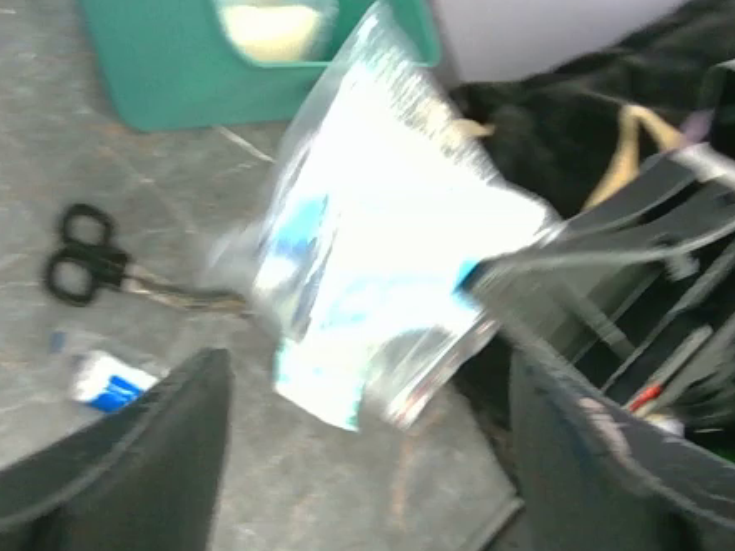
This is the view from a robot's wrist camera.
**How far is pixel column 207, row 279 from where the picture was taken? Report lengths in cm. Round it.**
About 49 cm from the camera.

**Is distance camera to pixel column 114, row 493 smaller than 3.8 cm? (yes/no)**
no

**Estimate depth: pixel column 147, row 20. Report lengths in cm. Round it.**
It's roughly 42 cm from the lens.

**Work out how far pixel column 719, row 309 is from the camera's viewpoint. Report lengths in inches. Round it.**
Maybe 11 in.

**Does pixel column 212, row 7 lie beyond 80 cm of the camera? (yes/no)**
no

